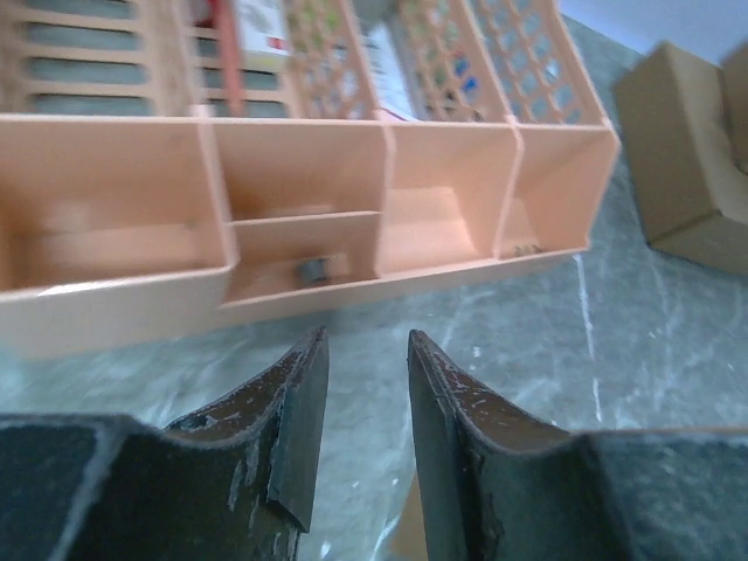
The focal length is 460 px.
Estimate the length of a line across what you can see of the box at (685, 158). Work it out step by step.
Actual size ≈ 20.7 cm
Opposite edges: (661, 45), (709, 266)
Size in pixels = √((709 - 661)² + (266 - 45)²) = 226 px
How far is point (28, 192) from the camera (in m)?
0.178
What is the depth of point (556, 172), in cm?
32.1
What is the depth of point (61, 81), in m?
0.244
